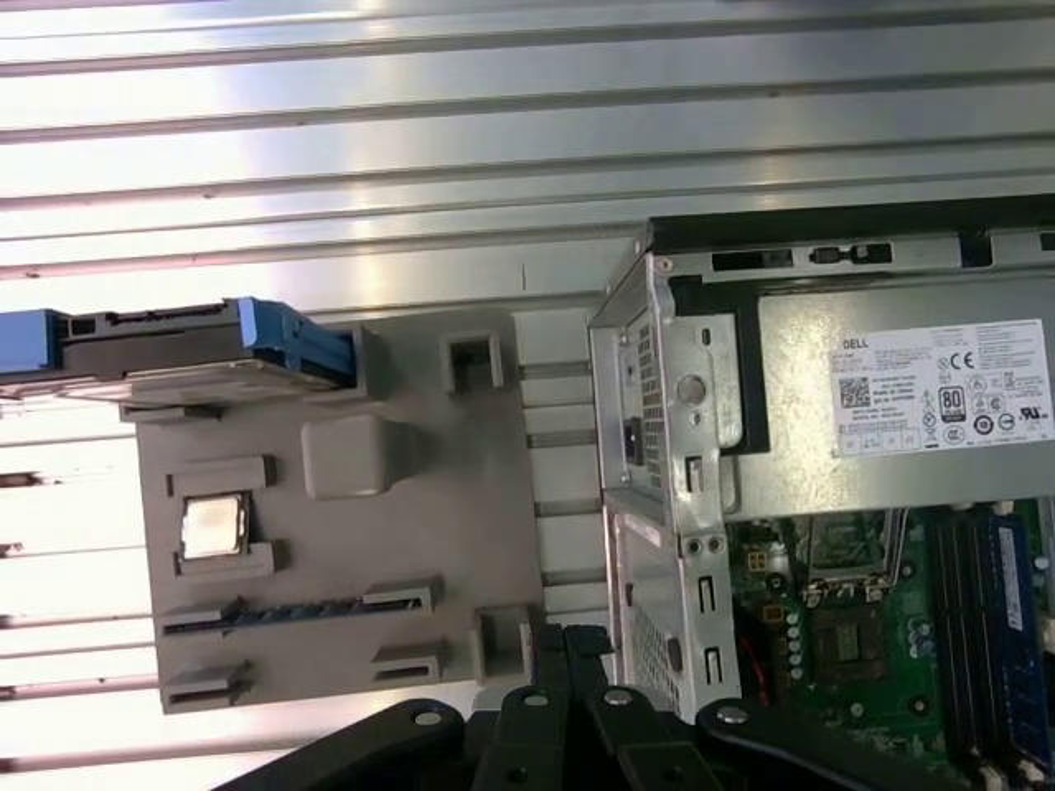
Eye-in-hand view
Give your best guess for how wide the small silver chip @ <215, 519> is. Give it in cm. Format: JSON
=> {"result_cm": 3.4}
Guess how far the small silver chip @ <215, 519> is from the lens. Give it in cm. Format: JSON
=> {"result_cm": 35.6}
